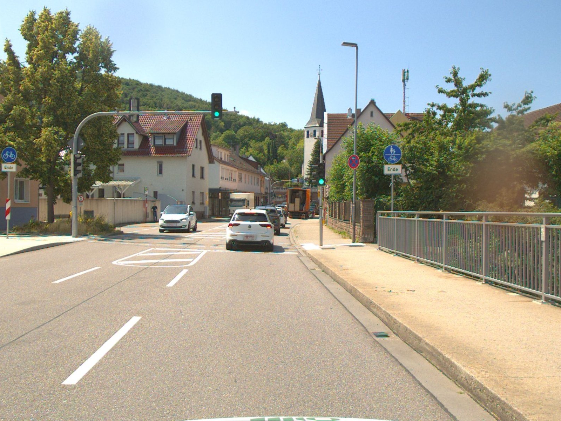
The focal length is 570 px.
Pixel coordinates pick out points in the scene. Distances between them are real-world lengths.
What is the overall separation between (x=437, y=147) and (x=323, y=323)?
678 inches

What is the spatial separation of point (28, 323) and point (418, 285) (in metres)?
6.68

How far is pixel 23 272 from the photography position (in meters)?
12.4

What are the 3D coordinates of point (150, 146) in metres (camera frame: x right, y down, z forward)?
(-14.47, -6.76, 62.78)

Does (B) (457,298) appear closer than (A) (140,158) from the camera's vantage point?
Yes

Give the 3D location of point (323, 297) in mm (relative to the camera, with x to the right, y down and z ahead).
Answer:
(762, 1464, 10059)

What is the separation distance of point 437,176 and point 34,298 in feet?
58.3

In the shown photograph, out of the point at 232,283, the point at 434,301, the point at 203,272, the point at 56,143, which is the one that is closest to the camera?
the point at 434,301

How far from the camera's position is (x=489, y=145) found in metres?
22.8

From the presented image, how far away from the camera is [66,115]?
26.3 m

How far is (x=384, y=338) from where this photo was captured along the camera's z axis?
23.5 feet

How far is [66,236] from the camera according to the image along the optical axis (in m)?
24.8

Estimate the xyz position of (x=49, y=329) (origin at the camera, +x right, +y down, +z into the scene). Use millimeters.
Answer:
(-2864, 1403, 6949)

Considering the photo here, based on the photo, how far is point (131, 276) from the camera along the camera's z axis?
1214 cm

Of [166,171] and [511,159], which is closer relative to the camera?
[511,159]

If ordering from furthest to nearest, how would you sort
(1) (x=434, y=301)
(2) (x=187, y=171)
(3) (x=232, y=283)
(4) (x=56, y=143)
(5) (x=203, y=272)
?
(2) (x=187, y=171) > (4) (x=56, y=143) > (5) (x=203, y=272) > (3) (x=232, y=283) > (1) (x=434, y=301)

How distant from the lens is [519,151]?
22631 mm

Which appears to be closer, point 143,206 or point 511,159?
point 511,159

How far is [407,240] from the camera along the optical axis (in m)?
16.4

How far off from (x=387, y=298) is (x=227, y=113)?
16.1 meters

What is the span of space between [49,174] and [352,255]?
1755 cm

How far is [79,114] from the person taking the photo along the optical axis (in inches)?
1153

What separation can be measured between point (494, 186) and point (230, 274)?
44.2 ft
